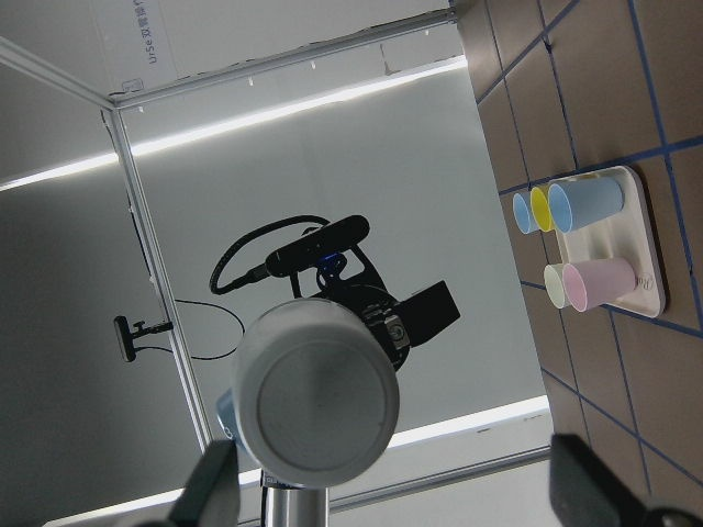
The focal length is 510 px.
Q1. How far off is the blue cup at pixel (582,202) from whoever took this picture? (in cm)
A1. 73.3 centimeters

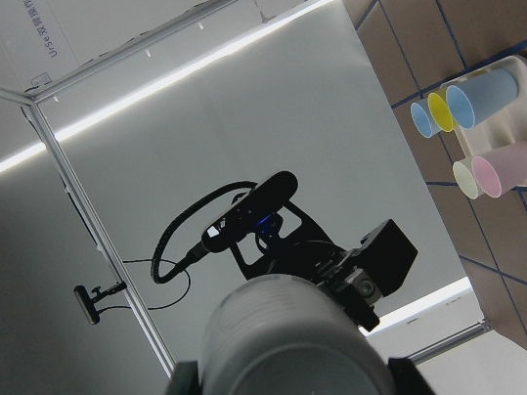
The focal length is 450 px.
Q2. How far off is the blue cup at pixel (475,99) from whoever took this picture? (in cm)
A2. 69.9 centimeters

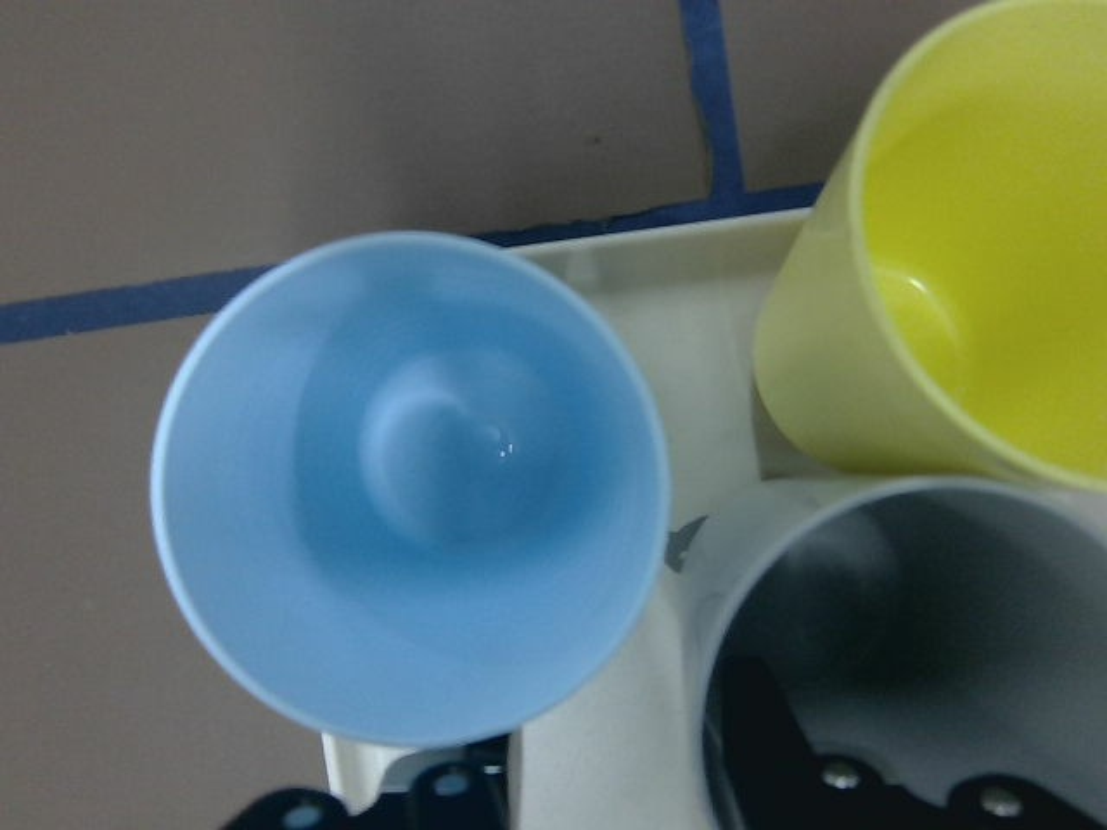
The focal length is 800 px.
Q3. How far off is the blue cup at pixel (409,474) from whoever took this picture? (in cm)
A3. 19.9 centimeters

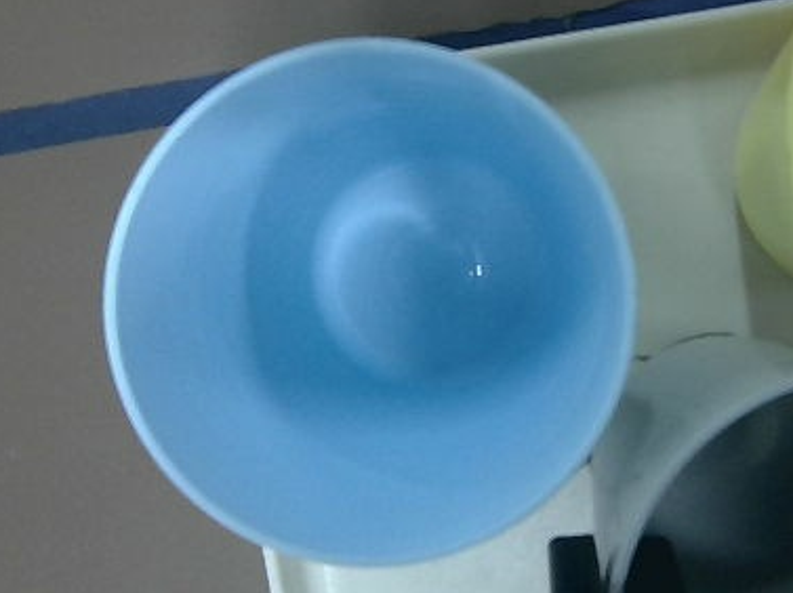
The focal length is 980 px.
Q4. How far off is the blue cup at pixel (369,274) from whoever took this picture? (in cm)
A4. 22.2 centimeters

